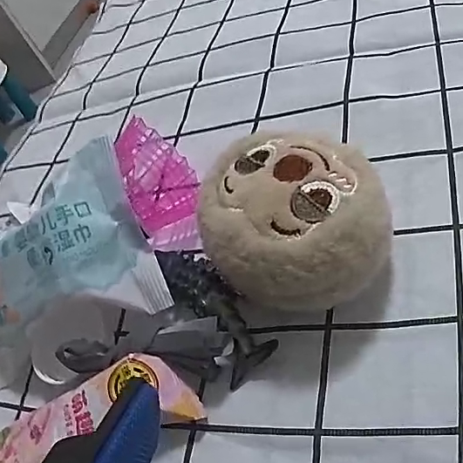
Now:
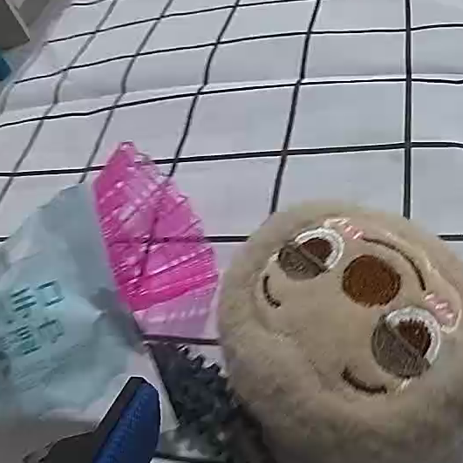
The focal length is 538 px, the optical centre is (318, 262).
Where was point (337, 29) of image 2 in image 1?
[299, 28]
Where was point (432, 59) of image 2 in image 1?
[371, 40]
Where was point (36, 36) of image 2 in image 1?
[61, 69]
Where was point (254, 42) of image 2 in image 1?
[236, 45]
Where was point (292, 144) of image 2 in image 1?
[262, 113]
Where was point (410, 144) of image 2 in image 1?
[347, 100]
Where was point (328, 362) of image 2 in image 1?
[261, 218]
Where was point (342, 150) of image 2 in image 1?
[298, 112]
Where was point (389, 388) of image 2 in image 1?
[302, 230]
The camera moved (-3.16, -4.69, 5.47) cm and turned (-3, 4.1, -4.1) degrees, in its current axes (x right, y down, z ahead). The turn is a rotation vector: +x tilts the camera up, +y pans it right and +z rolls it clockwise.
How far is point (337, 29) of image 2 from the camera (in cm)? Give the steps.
Same point in image 1: (299, 28)
Lens distortion: too large to triangulate
Depth by eye ≈ 24.2 cm
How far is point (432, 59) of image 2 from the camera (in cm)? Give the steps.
Same point in image 1: (371, 40)
Lens distortion: too large to triangulate
Depth by eye ≈ 21.8 cm
